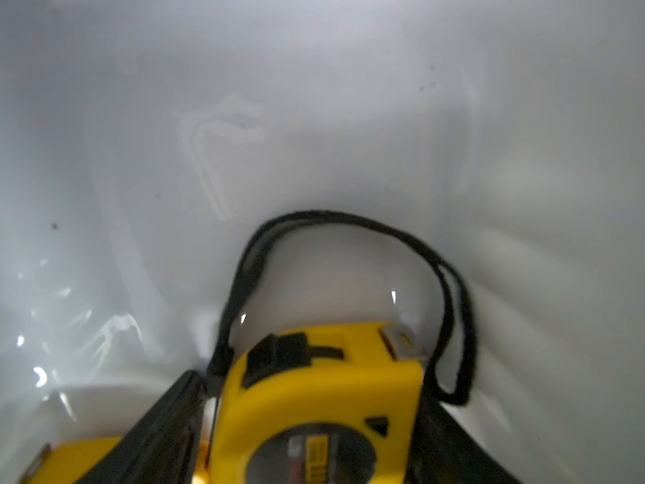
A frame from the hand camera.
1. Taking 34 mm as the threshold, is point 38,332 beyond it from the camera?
Yep
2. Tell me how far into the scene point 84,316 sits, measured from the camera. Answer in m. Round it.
It's about 0.08 m away.
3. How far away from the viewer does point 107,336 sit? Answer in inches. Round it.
Maybe 3 in.
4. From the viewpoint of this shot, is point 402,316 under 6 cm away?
Nope
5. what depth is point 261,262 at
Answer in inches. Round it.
Estimated at 3 in.
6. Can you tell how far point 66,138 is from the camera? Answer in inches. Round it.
Point 66,138 sits about 2 in away.
